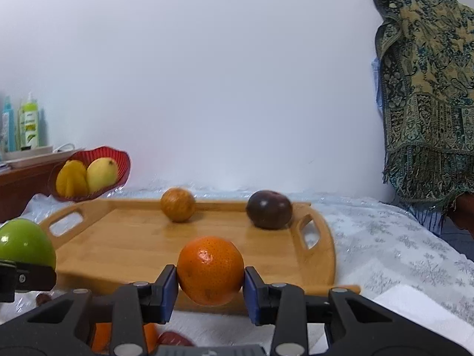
With only the camera's flash lighting them and equally reflective surfaces, which should I tell someone will look dimmer, the orange at (210, 266) or the dark purple fruit at (268, 208)? -> the dark purple fruit
If this photo were rotated 180 degrees, which would then sit nearer the bottom edge, the dark purple fruit at (268, 208) or the orange at (210, 266)? -> the dark purple fruit
If the arm drove the camera straight at either of the orange at (210, 266) or the dark purple fruit at (268, 208) at the same speed, which would leave more time to stop before impact? -> the dark purple fruit
